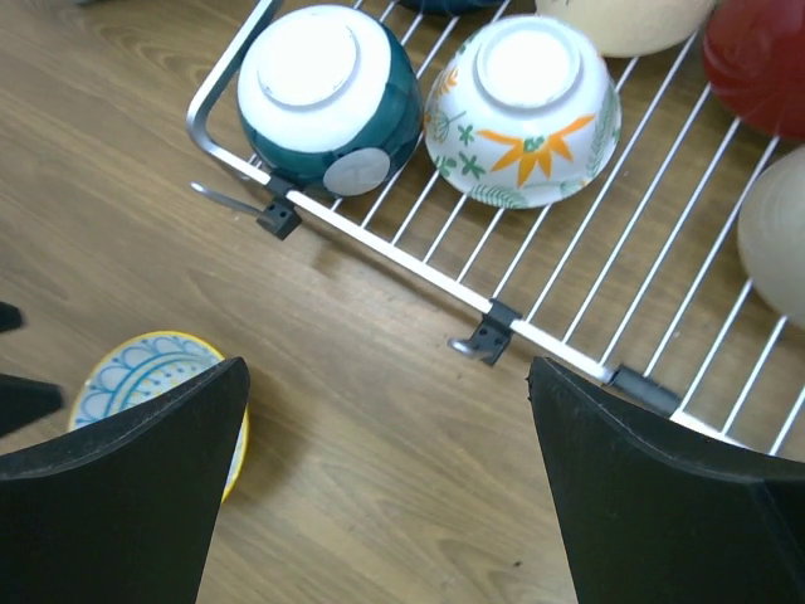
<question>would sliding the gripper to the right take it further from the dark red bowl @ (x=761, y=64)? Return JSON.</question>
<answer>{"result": false}</answer>
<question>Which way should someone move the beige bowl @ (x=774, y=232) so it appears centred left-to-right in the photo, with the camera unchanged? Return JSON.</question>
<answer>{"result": "left"}</answer>
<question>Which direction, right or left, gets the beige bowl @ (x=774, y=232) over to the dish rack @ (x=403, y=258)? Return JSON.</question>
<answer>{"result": "left"}</answer>
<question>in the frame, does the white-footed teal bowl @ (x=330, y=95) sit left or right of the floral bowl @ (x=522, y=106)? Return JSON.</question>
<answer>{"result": "left"}</answer>
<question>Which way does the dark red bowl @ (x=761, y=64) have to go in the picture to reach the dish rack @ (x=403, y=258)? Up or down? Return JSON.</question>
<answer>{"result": "down"}</answer>
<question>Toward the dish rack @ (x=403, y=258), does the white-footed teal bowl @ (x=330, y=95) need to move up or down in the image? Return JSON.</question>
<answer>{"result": "down"}</answer>
